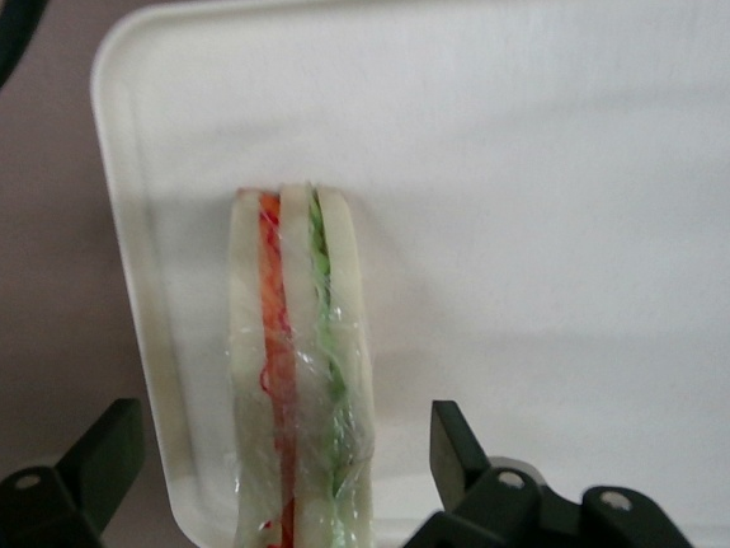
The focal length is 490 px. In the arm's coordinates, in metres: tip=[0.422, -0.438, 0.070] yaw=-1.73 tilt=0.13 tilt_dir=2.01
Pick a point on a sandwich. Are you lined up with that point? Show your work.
Sandwich: pixel (296, 376)
Where the gripper would land: (291, 405)
Gap right in the image: about 0.002 m
Gap up in the image: about 0.009 m
Image right, in the arm's axes = (cos(yaw), sin(yaw)) = (cos(-1.73), sin(-1.73)) = (-0.159, -0.987)
Image up, in the arm's axes = (-sin(yaw), cos(yaw)) = (0.987, -0.159)
Move = gap right * image right + gap up * image up = 0.002 * (-0.159, -0.987) + 0.009 * (0.987, -0.159) = (0.009, -0.003) m
Goal = tip + move = (0.422, -0.438) + (0.009, -0.003) = (0.431, -0.441) m
Distance to move = sqrt(0.009^2 + (-0.003)^2) = 0.009 m
Lined up (within 0.02 m)? 0.009 < 0.02, so yes
